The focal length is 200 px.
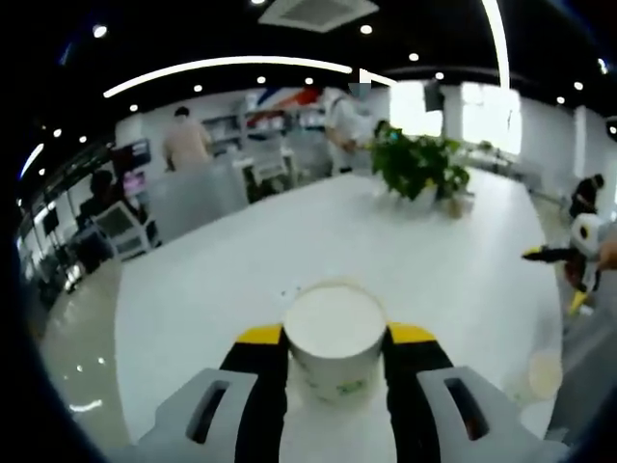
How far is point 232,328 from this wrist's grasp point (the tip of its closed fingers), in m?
0.309

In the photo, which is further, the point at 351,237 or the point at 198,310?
the point at 351,237

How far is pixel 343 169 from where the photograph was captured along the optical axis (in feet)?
4.994

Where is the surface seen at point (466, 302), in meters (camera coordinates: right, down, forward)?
(0.282, 0.134, 0.341)

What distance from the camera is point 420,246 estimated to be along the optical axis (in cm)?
53.0

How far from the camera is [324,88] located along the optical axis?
5191mm

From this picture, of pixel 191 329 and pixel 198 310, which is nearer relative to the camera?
pixel 191 329

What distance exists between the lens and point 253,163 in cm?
246.6

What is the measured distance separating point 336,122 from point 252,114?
4087 mm

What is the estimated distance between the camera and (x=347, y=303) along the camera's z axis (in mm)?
105

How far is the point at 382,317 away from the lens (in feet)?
0.309

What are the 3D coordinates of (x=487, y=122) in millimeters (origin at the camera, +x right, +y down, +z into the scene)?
(3921, -2835, 3369)

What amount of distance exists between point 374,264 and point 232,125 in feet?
16.691

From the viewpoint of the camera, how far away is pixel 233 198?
0.878 meters

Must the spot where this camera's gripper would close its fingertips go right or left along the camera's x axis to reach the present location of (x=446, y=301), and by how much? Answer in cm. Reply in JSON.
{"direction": "right", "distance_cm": 24.0}

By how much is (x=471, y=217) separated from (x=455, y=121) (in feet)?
17.274

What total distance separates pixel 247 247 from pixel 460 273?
596 mm

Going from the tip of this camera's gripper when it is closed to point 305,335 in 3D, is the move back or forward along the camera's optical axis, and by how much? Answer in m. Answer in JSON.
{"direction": "back", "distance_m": 0.035}

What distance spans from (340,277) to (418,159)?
1.401 feet

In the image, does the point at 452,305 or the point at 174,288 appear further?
the point at 174,288

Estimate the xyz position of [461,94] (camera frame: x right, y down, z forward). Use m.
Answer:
(3.404, -3.696, 3.509)

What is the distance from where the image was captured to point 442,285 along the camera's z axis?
39.4cm

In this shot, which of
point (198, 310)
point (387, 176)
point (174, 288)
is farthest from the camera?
point (387, 176)

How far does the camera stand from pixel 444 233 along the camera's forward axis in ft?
1.892

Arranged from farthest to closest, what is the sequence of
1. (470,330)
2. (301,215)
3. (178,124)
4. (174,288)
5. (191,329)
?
(178,124), (301,215), (174,288), (191,329), (470,330)

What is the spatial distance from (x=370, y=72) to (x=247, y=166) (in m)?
4.502

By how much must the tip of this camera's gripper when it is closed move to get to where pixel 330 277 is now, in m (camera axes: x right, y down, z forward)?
(0.004, 0.040, 0.333)
